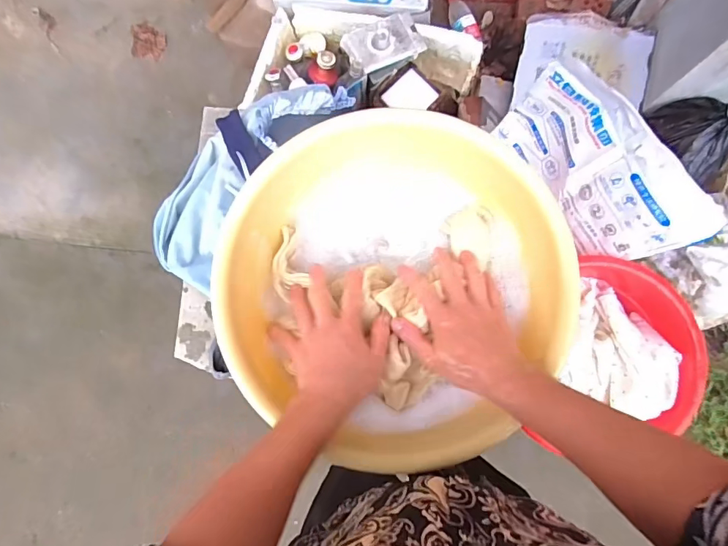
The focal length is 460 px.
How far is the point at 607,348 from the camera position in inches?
31.61

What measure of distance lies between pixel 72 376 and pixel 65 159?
0.741 metres

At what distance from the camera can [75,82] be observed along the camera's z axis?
5.261ft

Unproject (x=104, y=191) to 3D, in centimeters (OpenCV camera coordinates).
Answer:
(-87.2, -27.2, 150.9)

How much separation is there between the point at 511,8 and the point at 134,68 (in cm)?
132.5

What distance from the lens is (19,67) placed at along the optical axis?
64.13 inches

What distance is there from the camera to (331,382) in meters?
0.463

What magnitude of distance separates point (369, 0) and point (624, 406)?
1.197m

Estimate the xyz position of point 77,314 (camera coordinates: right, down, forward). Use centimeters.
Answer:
(-89.1, 13.0, 138.1)

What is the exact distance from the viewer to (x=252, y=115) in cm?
98.7

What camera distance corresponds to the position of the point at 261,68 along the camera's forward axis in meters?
1.305

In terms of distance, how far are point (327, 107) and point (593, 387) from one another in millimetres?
717

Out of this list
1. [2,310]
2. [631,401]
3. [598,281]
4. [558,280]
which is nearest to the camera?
[558,280]

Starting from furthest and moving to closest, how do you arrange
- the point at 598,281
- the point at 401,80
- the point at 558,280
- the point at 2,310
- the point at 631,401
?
1. the point at 2,310
2. the point at 401,80
3. the point at 598,281
4. the point at 631,401
5. the point at 558,280

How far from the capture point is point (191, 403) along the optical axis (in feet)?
4.396

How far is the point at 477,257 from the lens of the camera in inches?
22.47

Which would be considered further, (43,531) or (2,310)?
(2,310)

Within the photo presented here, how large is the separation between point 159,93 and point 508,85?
1193 millimetres

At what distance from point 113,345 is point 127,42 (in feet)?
3.656

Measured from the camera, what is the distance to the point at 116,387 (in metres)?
1.330

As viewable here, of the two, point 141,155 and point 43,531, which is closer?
point 43,531

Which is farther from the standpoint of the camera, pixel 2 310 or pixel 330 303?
pixel 2 310

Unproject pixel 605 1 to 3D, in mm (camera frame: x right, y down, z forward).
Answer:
(757, -857, 1529)
